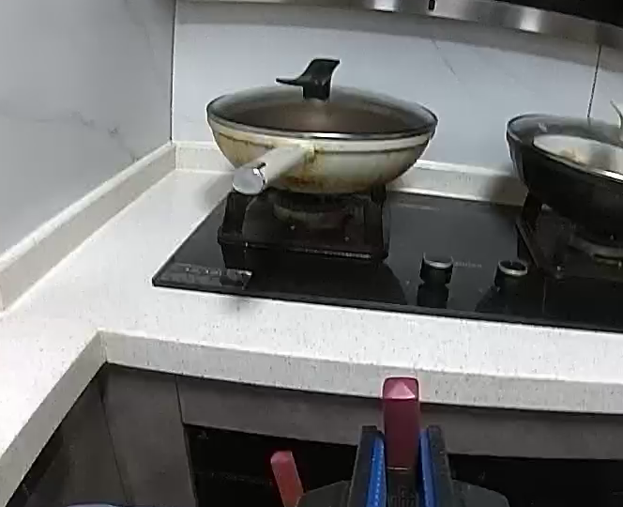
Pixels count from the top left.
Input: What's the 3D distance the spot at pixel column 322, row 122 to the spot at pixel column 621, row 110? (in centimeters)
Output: around 42.3 centimeters
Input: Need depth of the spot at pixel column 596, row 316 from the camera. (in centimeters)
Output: around 64.1 centimeters
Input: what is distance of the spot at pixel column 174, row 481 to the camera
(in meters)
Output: around 0.676 meters
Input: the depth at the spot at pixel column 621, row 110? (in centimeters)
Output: around 71.7 centimeters
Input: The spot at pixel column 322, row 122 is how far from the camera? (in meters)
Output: around 0.741 meters
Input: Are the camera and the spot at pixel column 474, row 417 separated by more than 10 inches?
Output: yes
